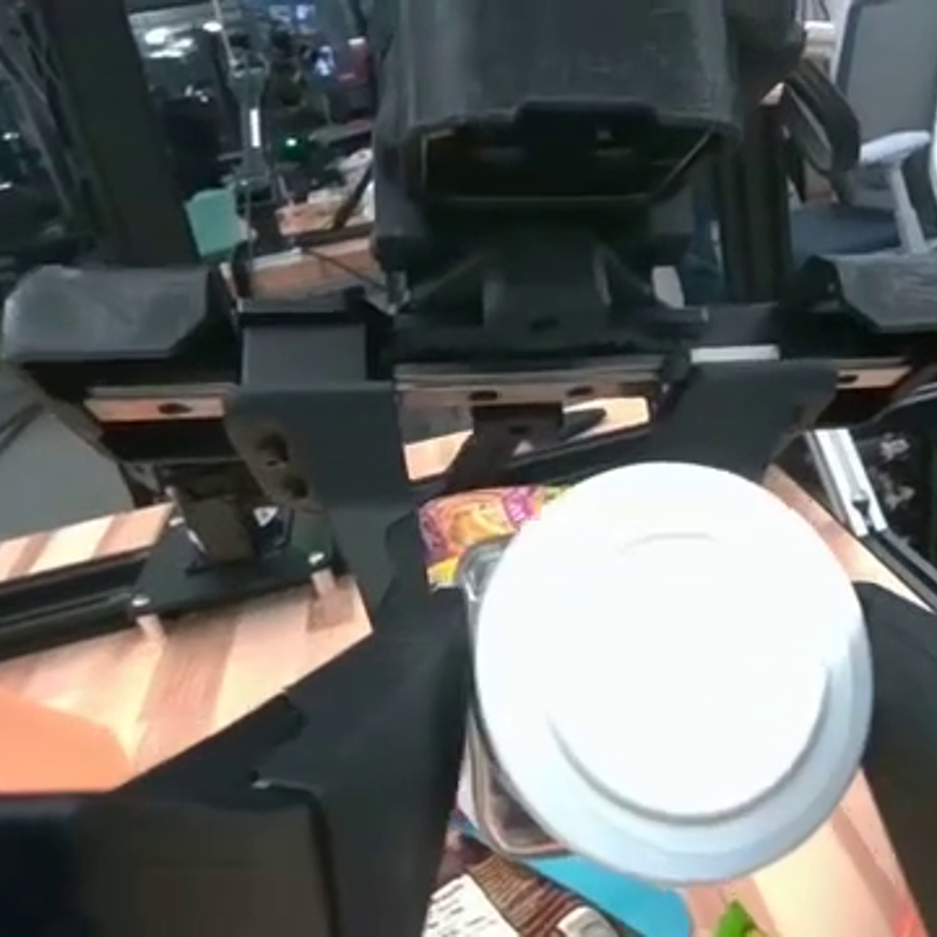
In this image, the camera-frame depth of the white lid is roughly 3.6 inches.
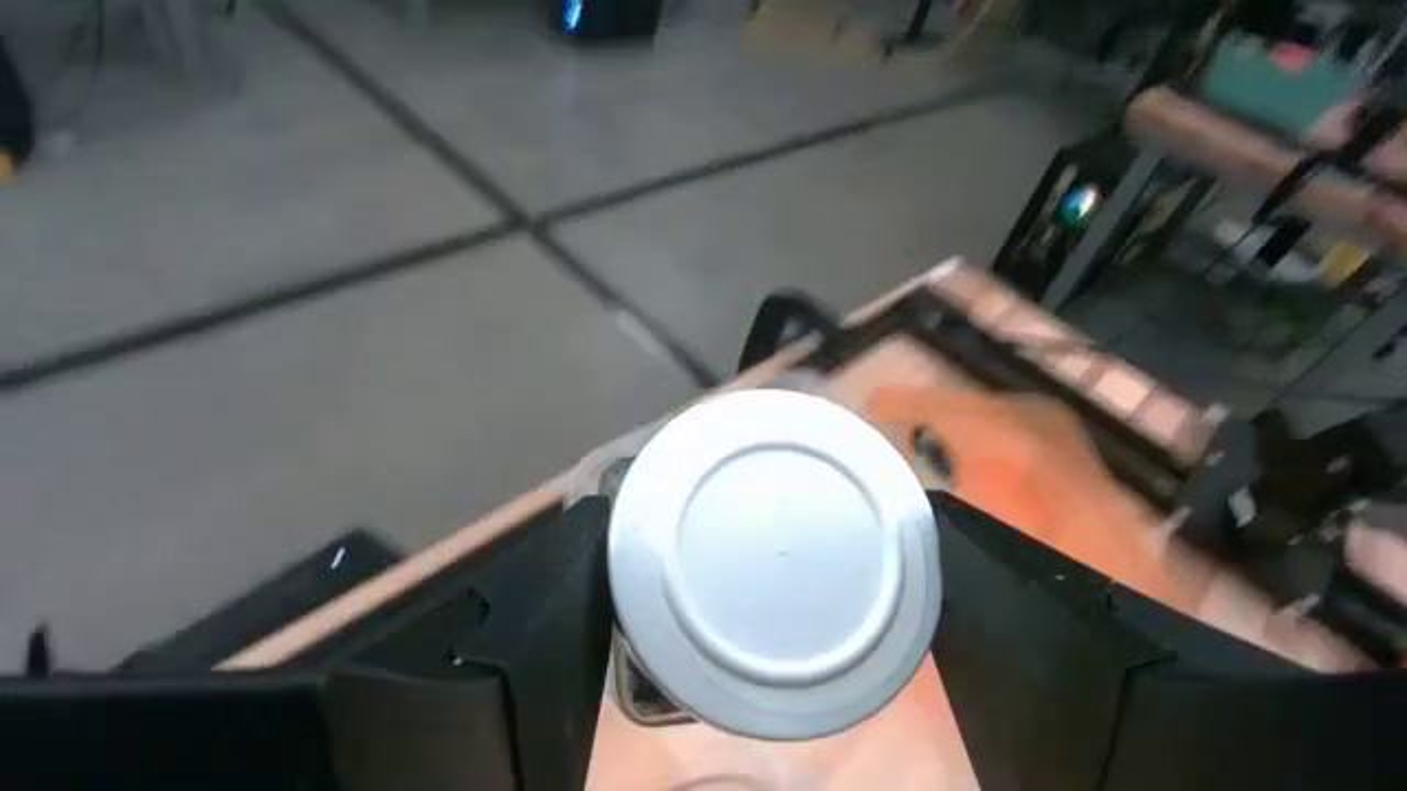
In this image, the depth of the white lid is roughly 3.6 inches.
